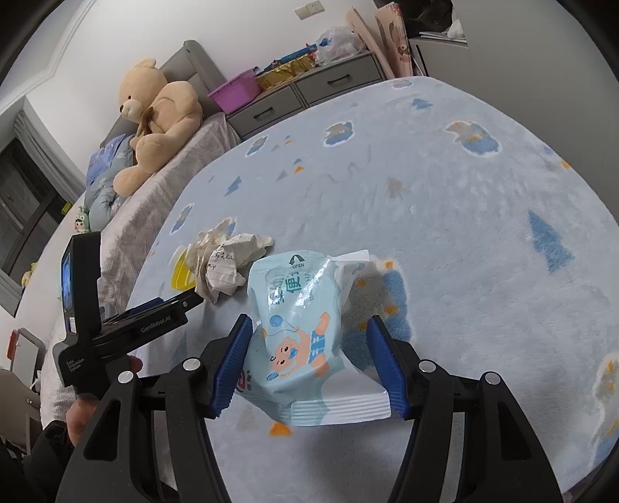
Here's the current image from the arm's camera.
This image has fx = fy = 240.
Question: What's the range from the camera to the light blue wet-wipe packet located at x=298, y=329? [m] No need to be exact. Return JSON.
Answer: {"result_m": 0.10}

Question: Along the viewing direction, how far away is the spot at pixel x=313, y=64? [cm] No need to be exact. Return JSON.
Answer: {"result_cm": 106}

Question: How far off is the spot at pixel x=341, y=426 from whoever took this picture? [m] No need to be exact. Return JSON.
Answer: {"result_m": 0.11}

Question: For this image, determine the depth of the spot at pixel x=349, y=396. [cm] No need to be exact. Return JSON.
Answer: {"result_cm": 8}

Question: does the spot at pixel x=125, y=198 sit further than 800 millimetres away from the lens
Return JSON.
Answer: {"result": true}

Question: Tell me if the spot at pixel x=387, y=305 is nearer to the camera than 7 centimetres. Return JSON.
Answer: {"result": false}

